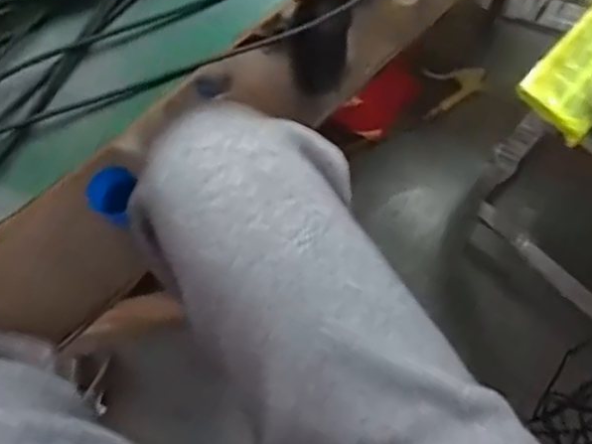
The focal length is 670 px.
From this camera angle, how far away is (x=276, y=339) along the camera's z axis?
0.468 m

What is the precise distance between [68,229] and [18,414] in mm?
368

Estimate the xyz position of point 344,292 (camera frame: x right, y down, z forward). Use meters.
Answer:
(0.035, 0.047, 0.469)

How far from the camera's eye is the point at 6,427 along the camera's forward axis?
0.474 meters

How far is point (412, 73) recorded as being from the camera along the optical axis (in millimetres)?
1235

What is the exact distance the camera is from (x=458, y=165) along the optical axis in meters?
1.230

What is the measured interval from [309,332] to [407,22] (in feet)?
2.002

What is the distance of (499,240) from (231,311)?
0.684 m

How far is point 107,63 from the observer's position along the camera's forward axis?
0.467 m

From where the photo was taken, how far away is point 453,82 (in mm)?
1227

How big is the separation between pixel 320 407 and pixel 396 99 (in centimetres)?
87.5

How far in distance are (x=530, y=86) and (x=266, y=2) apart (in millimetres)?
306

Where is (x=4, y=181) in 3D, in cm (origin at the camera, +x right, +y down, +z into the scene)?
(-18.7, -2.8, 44.7)

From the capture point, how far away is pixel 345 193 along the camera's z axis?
558 millimetres

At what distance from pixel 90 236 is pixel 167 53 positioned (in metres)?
0.419

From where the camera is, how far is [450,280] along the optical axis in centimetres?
112.0

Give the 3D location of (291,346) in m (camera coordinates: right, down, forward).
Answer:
(-0.001, 0.083, 0.465)

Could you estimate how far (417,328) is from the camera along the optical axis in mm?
501
